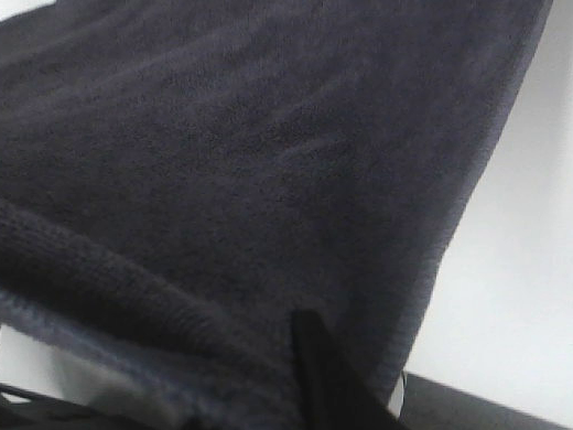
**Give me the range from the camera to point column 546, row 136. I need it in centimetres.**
32.0 cm

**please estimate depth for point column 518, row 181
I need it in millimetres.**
326 mm

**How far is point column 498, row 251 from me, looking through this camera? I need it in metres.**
0.332 m

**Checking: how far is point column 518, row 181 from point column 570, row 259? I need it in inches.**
2.1 in

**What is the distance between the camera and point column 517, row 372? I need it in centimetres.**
33.7 cm

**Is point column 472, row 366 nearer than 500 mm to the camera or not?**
Yes

